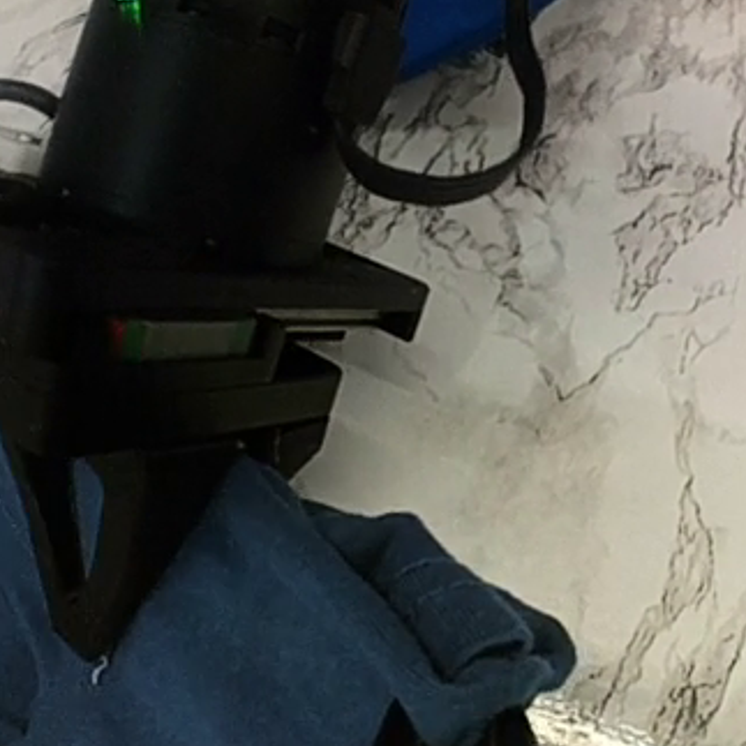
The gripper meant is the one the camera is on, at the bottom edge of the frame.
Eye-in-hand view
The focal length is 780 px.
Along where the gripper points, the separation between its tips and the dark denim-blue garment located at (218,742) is 19 mm.
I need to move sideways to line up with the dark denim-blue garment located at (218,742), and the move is 43 mm left.
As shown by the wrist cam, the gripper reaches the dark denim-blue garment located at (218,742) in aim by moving down.
